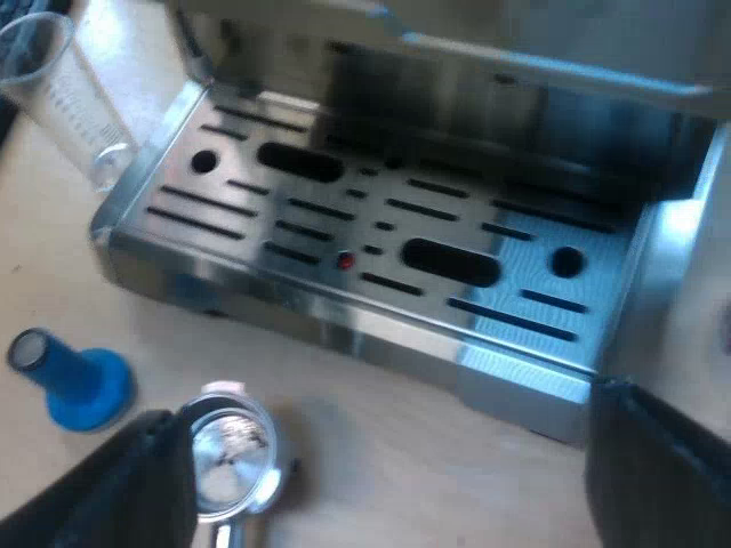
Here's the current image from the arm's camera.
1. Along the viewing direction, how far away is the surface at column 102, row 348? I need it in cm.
About 42.4cm.
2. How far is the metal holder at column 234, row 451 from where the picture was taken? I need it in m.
About 0.347m.
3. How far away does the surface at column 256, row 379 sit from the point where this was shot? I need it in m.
About 0.412m.
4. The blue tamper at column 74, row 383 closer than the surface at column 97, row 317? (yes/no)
Yes.
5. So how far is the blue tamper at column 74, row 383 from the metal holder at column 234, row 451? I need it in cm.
About 10.8cm.
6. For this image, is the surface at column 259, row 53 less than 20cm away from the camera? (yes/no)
No.
